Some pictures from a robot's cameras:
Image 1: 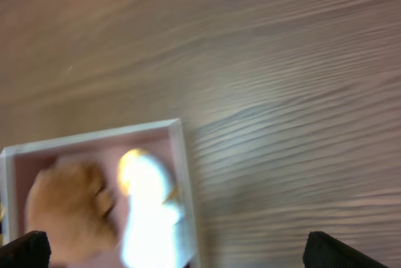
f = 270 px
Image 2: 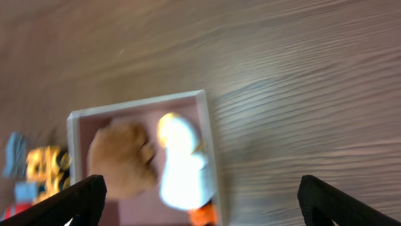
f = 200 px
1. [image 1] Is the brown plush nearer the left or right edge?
left
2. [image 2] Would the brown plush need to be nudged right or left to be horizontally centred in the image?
right
